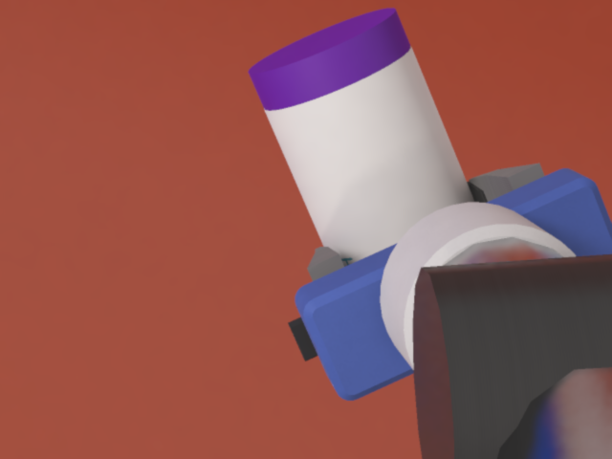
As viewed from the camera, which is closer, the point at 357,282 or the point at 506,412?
the point at 506,412

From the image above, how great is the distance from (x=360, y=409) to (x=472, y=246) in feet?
4.425

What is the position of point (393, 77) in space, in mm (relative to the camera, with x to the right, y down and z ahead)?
(32, -55, 595)

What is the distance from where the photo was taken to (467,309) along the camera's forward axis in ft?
1.273

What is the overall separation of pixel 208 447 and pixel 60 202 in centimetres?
36.8

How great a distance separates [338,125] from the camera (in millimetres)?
592

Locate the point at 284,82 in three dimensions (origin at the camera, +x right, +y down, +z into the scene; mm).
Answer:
(-8, -53, 594)

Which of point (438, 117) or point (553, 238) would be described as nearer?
point (553, 238)

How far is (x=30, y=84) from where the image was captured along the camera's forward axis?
204.9 centimetres

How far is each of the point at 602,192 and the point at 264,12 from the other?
0.494 meters

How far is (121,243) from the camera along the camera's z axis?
1.923m

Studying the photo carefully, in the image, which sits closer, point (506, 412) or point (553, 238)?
point (506, 412)

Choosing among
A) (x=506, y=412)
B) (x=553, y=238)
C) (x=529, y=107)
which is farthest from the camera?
(x=529, y=107)

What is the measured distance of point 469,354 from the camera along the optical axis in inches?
15.03

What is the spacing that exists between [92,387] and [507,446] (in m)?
1.473

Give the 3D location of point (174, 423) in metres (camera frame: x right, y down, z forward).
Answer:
(-0.143, 0.211, 1.797)

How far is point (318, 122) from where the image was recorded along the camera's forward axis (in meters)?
0.594

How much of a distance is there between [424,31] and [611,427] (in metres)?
1.771

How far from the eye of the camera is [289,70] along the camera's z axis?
59.0 cm

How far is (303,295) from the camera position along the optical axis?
1.738 ft

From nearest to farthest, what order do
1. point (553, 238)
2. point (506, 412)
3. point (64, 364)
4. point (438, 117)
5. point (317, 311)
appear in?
point (506, 412) < point (553, 238) < point (317, 311) < point (438, 117) < point (64, 364)

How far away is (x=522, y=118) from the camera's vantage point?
203.4 cm

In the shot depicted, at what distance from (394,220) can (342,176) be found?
0.081 feet
